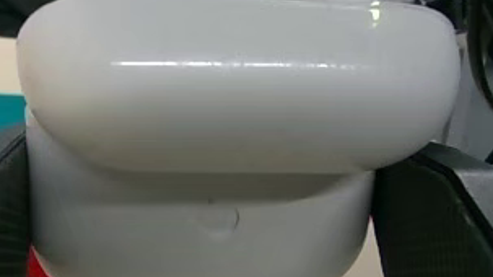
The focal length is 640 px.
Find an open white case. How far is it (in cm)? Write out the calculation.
Pixel: (239, 142)
Endpoints: (28, 145), (415, 151)
Size in pixels = sqrt((415 - 28)^2 + (151 - 145)^2) = 387 px
Real size ≈ 5.1 cm
Depth = focal length * real size / size in pixels = 640 * 5.1 / 387 = 8.4 cm
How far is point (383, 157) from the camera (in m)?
0.081
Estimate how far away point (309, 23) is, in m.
0.079
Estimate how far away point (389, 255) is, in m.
0.090
